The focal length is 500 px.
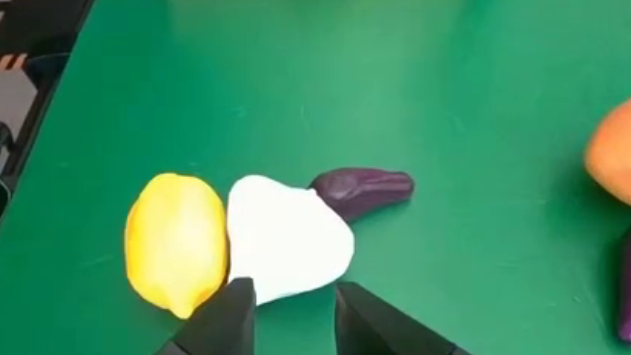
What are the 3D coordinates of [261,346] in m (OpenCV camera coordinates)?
(-0.025, 0.077, 0.222)

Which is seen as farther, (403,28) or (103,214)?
(403,28)

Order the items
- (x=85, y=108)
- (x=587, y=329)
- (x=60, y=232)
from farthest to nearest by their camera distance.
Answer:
(x=85, y=108) > (x=60, y=232) > (x=587, y=329)

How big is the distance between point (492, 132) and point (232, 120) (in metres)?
0.150

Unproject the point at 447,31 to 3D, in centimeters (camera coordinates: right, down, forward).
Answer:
(8.6, -9.6, 34.9)

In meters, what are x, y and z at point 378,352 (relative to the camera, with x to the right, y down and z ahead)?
(0.010, 0.028, 0.080)

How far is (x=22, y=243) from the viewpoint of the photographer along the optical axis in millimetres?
255

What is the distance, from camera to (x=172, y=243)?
0.204 meters

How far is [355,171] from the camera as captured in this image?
0.258 m

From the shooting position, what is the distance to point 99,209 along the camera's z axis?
10.53 inches

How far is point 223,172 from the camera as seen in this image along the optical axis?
0.282m

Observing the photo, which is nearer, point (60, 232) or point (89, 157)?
point (60, 232)

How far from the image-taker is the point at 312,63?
13.17 inches

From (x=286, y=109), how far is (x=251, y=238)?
12.2 cm

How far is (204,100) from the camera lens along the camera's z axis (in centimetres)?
31.7

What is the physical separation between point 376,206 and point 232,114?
0.110 m

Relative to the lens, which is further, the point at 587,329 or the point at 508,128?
the point at 508,128

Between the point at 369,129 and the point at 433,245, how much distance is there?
81mm

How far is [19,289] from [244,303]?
0.210 meters

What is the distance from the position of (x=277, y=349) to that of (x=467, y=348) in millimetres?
83

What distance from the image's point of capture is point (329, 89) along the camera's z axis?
1.047 ft

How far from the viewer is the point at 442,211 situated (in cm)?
26.4

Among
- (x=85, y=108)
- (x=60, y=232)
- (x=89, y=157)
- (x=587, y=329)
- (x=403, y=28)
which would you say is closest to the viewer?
(x=587, y=329)
